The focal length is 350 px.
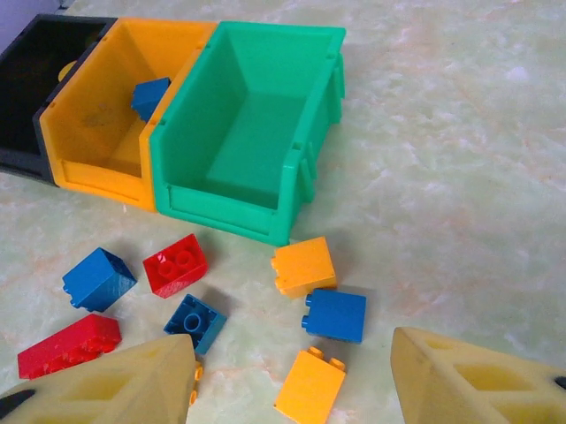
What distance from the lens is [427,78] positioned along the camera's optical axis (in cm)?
34.2

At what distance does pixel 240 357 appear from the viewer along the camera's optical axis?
257 millimetres

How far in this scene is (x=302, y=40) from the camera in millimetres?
295

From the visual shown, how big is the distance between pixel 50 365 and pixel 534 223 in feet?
1.228

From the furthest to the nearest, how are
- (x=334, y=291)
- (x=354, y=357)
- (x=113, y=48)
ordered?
1. (x=113, y=48)
2. (x=334, y=291)
3. (x=354, y=357)

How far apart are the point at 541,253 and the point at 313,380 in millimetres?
189

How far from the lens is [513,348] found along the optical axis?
0.226 meters

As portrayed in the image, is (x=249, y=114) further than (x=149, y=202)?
Yes

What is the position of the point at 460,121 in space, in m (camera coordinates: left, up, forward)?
(-0.159, 0.083, 0.312)

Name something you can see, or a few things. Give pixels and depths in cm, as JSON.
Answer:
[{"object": "orange brick", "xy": [309, 384], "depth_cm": 21.1}, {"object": "red brick", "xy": [177, 264], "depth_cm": 28.3}, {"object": "blue brick", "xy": [337, 315], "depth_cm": 24.2}]

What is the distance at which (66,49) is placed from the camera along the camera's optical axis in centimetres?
41.4

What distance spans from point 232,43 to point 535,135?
0.282 metres

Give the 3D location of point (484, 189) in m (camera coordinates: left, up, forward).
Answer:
(-0.162, 0.019, 0.278)

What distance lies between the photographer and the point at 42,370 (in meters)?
0.248

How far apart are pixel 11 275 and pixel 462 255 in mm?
408

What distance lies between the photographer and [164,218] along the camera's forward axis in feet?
1.072

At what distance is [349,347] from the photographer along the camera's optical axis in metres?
0.245

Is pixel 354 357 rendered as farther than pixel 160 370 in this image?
Yes
